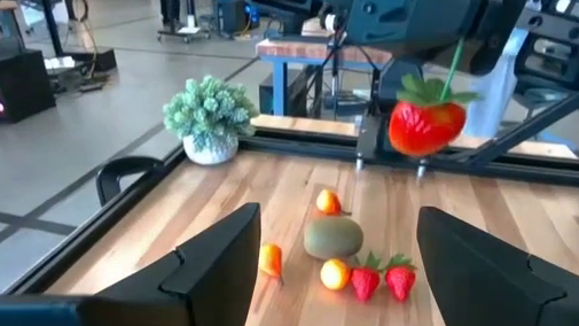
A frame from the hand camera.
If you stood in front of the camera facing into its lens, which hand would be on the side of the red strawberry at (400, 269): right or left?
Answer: Left
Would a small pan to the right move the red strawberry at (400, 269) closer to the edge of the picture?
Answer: No
